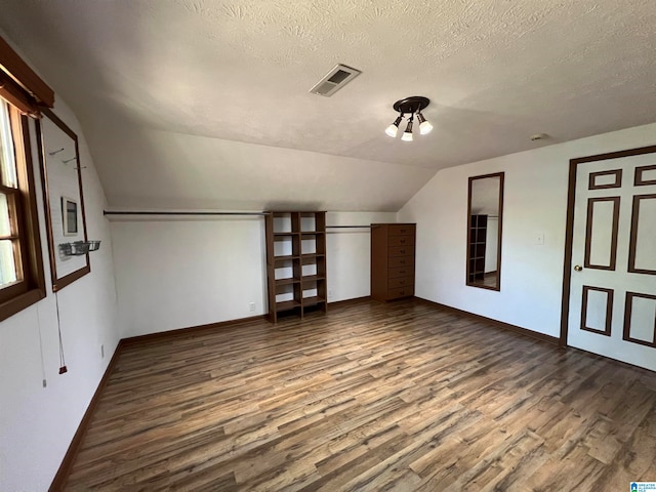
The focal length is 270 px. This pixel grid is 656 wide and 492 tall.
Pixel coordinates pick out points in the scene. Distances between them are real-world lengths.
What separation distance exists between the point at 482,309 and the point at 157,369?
13.8 ft

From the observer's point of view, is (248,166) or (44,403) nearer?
(44,403)

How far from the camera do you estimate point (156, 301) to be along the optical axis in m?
3.47

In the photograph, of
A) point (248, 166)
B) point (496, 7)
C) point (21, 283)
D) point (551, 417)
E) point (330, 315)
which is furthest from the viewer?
point (330, 315)

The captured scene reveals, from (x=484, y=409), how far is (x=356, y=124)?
2.58 m

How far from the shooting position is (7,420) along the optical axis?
1085mm

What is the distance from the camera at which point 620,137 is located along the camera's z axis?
269 cm

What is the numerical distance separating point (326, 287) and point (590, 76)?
3.67 m

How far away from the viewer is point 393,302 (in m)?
4.96

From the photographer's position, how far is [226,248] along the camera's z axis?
12.7ft

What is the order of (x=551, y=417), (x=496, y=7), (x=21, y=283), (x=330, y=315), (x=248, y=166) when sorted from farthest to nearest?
(x=330, y=315), (x=248, y=166), (x=551, y=417), (x=21, y=283), (x=496, y=7)

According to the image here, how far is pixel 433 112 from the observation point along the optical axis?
2.19 metres

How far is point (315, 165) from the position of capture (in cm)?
353

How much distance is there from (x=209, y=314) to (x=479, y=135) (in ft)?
13.0

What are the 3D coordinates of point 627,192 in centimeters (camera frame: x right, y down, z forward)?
(295, -53, 267)

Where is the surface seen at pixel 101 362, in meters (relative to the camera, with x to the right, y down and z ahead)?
(-2.05, 1.06, 2.46)

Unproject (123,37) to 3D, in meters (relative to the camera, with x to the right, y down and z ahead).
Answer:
(-0.96, -0.98, 1.28)

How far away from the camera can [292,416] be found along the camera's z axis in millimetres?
2064

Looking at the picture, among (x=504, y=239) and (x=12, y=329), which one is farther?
(x=504, y=239)

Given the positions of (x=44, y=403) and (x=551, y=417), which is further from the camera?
(x=551, y=417)

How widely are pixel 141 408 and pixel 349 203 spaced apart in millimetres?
3668

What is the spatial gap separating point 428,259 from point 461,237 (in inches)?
30.4

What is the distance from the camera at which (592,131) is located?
2.71 meters
